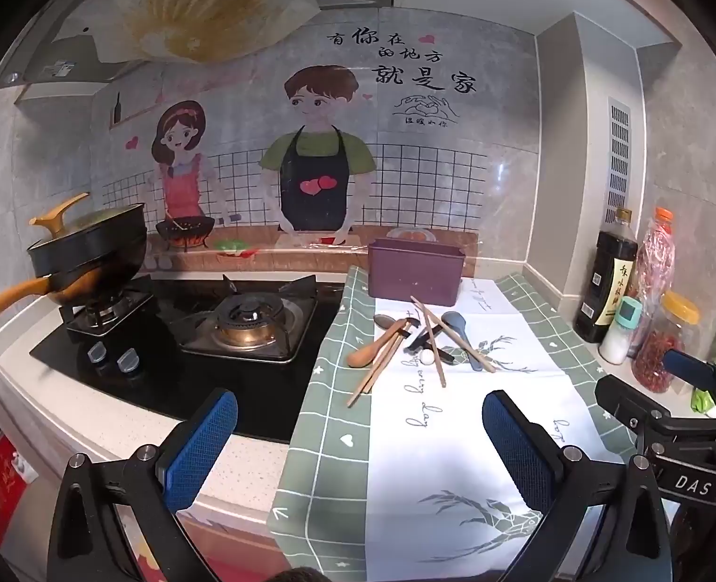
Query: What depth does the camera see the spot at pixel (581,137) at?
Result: 37.7 cm.
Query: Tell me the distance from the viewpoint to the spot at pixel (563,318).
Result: 49.5 cm.
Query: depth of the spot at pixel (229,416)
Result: 9.3 cm.
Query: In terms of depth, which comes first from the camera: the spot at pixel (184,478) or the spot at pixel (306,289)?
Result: The spot at pixel (184,478).
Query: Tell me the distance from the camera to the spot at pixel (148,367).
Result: 35.3 cm.
